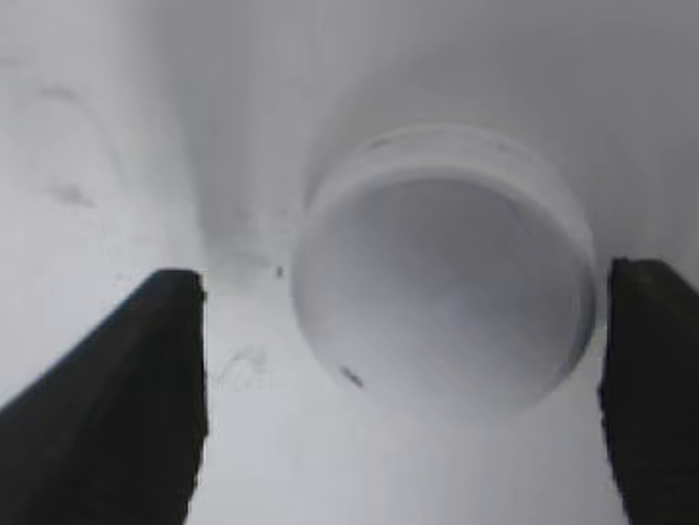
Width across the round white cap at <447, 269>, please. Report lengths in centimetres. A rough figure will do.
4 cm
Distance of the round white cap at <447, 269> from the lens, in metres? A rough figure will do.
0.11 m
